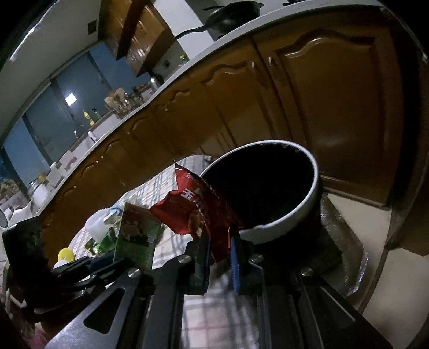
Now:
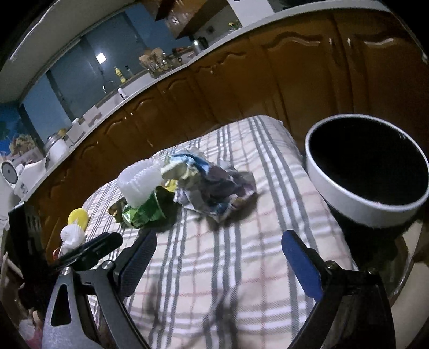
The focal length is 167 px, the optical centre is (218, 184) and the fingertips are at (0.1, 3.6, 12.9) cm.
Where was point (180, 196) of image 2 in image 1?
[117, 234]
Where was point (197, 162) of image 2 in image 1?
[120, 213]
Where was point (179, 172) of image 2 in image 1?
[113, 220]
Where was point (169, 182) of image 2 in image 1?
[115, 225]
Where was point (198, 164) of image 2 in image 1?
[121, 215]
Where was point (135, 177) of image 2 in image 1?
[94, 224]
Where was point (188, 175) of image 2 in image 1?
[117, 221]
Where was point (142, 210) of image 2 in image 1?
[103, 244]
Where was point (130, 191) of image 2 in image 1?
[93, 232]
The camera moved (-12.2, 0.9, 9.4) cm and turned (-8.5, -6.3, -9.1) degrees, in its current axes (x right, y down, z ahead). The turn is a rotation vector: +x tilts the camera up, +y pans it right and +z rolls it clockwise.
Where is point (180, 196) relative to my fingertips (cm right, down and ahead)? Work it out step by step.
Match in image 1: (117, 234)
Lens distortion: too large to triangulate
Estimated depth ≈ 19.0 cm
Right of the camera ≈ -4.4 cm
Down from the camera ≈ 1.5 cm
Offset = (right, down, depth) - fingertips = (-4.4, 1.5, 19.0) - (0.1, 3.6, 12.9) = (-4.5, -2.1, 6.1) cm
Between the fingers? no
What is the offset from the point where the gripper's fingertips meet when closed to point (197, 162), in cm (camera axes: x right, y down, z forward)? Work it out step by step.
Match in image 1: (120, 213)
Lens distortion: too large to triangulate
Estimated depth ≈ 18.2 cm
Right of the camera = (x - centre x) * depth / focal length = (197 - 218) * 18.2 / 167 = -2.3 cm
Down from the camera = (y - centre y) * depth / focal length = (162 - 184) * 18.2 / 167 = -2.4 cm
Offset = (right, down, depth) - fingertips = (-2.3, -2.4, 18.2) - (0.1, 3.6, 12.9) = (-2.4, -6.0, 5.3) cm
Between the fingers? no
